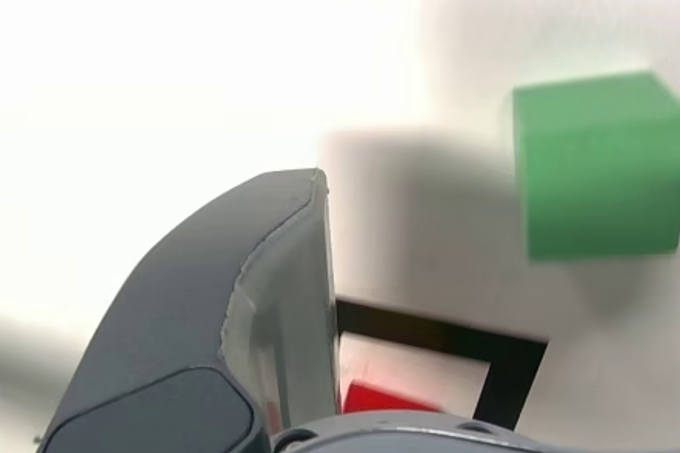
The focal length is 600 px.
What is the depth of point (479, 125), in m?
0.197
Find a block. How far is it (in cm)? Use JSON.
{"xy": [602, 144], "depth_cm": 15.6}
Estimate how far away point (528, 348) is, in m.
0.235
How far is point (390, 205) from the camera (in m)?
0.218
